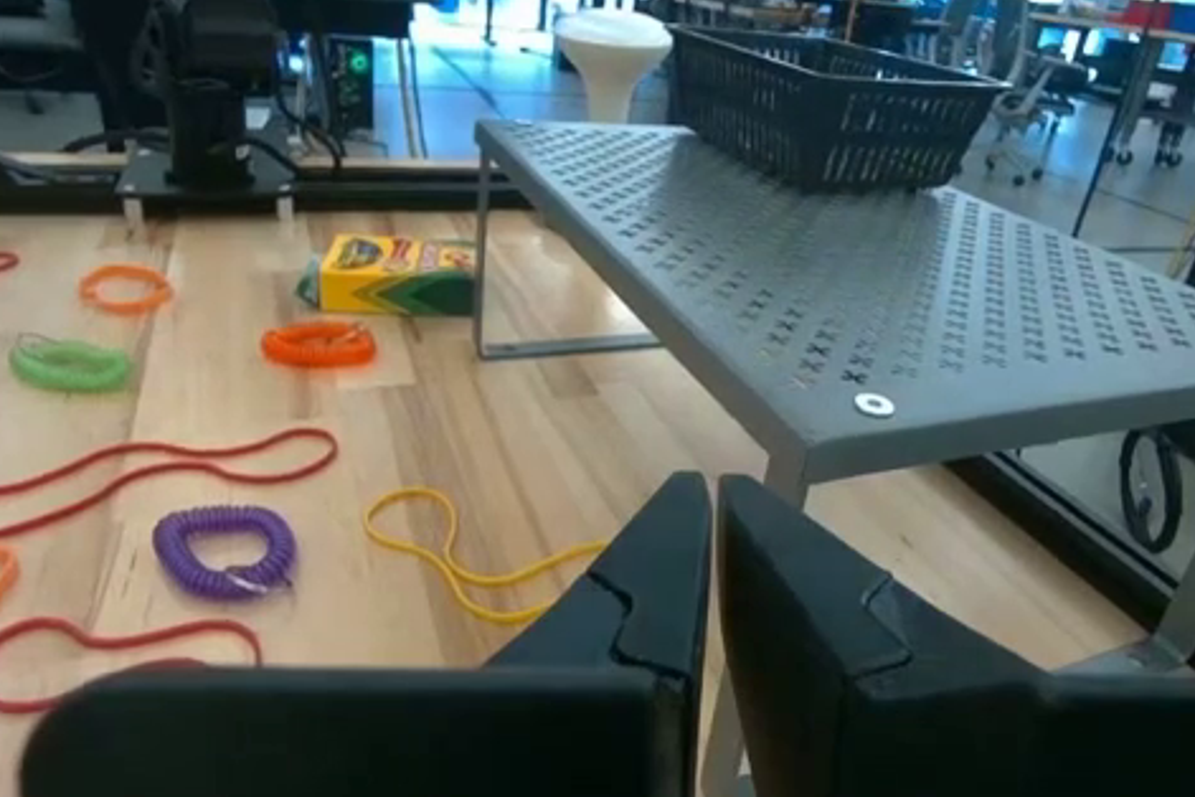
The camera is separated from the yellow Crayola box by 51.7 cm.
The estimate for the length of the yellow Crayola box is 9.5 cm.
